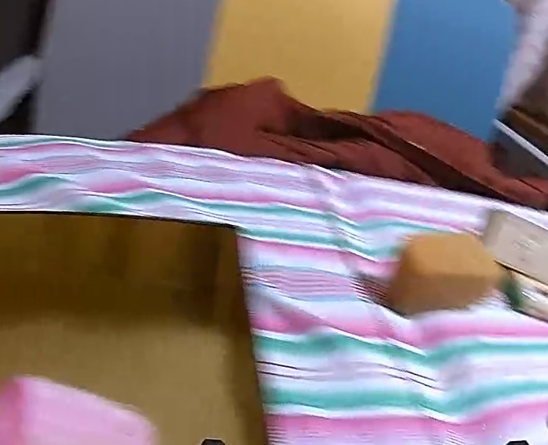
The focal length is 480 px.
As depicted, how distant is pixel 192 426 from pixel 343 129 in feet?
1.85

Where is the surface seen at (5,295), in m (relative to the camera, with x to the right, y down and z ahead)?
(-0.191, 0.040, 0.297)

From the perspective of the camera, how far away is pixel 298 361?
28.7cm

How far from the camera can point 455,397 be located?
28.7 centimetres

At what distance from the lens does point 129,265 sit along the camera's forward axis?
32.1cm

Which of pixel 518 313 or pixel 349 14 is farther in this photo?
pixel 349 14

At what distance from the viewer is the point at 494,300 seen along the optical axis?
0.39 m

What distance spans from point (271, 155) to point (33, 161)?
1.045 feet

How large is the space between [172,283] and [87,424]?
0.545 feet

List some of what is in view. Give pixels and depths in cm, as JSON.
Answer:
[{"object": "gold rectangular tin", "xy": [79, 255], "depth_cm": 31.4}, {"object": "pink box", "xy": [70, 435], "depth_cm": 15.9}]

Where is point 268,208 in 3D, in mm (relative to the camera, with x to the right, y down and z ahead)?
(-5, -14, 455)

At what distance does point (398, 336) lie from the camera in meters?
0.33

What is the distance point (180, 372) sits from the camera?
0.27 meters

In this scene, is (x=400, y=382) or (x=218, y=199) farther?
(x=218, y=199)

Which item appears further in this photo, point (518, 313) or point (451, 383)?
point (518, 313)

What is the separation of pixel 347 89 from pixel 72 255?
2.865 feet

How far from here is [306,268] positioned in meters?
0.38

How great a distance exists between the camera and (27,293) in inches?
11.87
